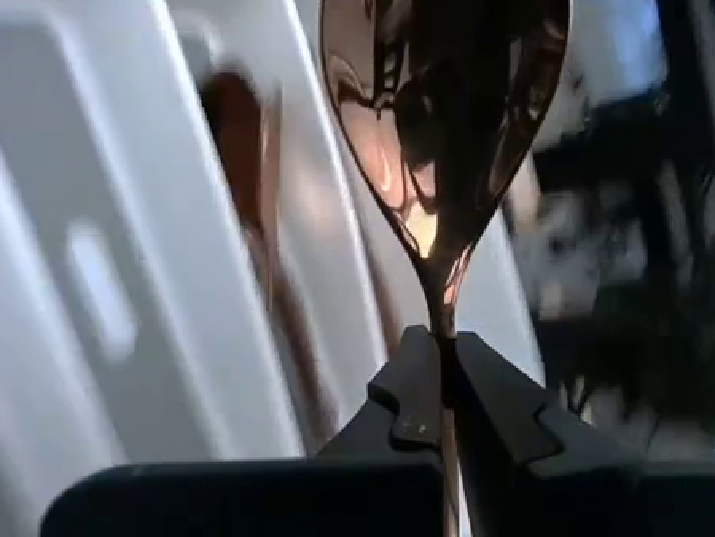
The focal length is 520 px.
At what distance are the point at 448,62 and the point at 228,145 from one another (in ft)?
0.366

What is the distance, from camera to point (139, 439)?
18.0 cm

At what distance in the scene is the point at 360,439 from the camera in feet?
0.205

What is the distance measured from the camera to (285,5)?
0.206 m

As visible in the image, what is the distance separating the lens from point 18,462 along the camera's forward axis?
15.3cm

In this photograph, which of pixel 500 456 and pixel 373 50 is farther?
pixel 373 50

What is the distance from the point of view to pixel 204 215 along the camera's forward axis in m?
0.181

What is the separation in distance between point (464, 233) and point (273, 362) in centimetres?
11.9

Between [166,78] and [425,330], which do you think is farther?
[166,78]

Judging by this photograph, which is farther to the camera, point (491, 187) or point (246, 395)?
point (246, 395)

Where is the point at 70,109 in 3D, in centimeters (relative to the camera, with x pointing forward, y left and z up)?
(17.7, 9.4, 5.3)

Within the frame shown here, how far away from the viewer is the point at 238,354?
19.6cm

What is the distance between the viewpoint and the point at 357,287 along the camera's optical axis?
9.01 inches

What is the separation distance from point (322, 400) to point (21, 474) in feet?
0.382

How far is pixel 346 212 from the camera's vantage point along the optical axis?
0.222m

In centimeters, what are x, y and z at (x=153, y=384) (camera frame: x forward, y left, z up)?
(18.6, 7.1, -4.1)

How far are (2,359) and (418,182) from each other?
0.129 metres

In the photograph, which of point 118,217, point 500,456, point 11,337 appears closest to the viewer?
point 500,456

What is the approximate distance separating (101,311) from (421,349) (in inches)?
4.99

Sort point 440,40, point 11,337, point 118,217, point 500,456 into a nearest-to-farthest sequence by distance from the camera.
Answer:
point 500,456, point 440,40, point 11,337, point 118,217

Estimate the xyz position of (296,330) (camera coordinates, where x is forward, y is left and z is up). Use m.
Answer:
(0.231, 0.026, -0.028)

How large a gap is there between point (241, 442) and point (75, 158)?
0.385ft

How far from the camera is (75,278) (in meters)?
0.171
